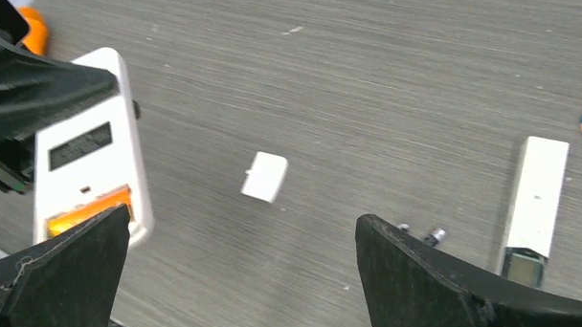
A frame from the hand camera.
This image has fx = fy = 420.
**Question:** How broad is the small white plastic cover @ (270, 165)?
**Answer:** Approximately 1.6 inches.

